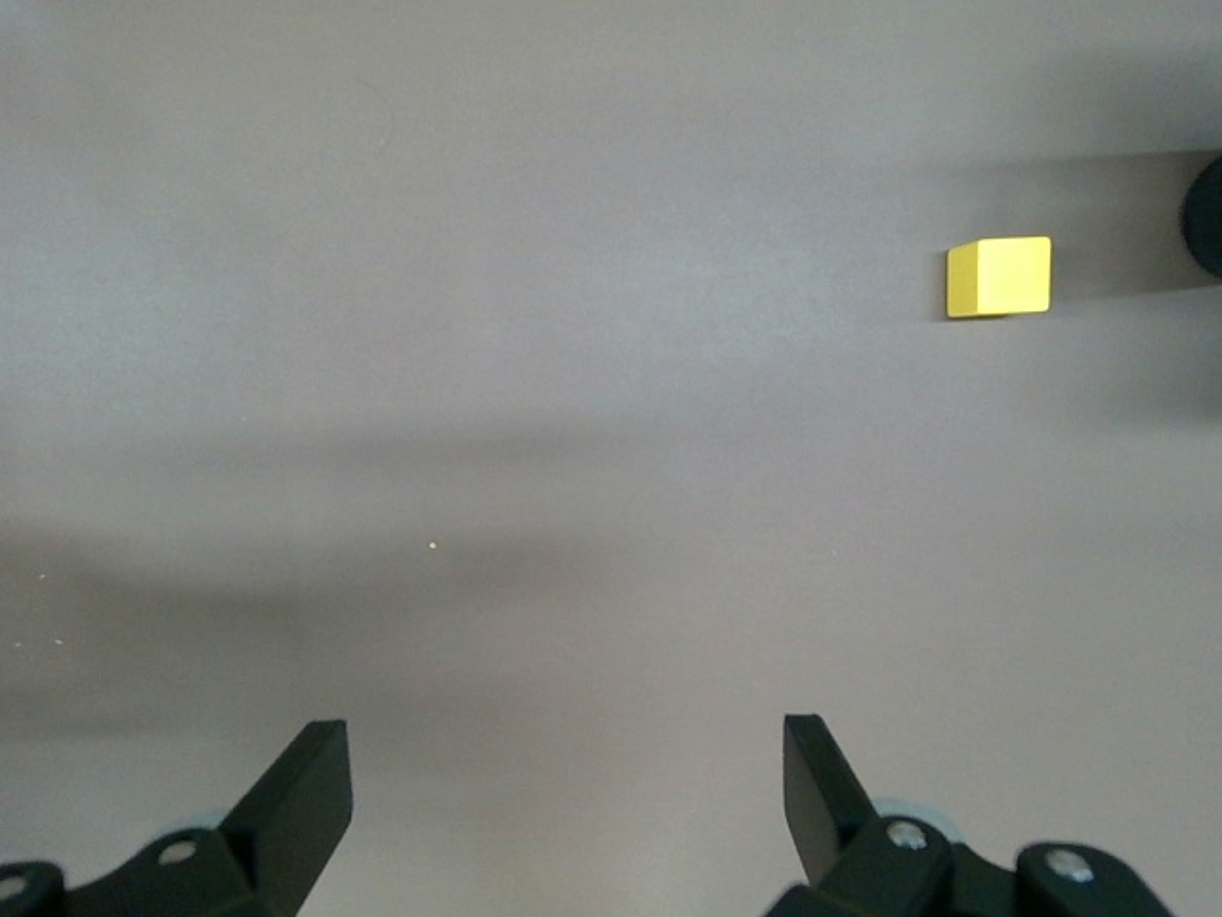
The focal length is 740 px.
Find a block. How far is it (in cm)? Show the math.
Pixel: (995, 276)
Opposite edges: (997, 240), (1002, 315)
Size in pixels = sqrt((1002 - 997)^2 + (315 - 240)^2) = 75 px
True size ≈ 5.0 cm
Depth = focal length * true size / size in pixels = 740 * 5.0 / 75 = 49.3 cm
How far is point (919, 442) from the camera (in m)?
0.561
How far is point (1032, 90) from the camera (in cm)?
52.5
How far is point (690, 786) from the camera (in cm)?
60.2
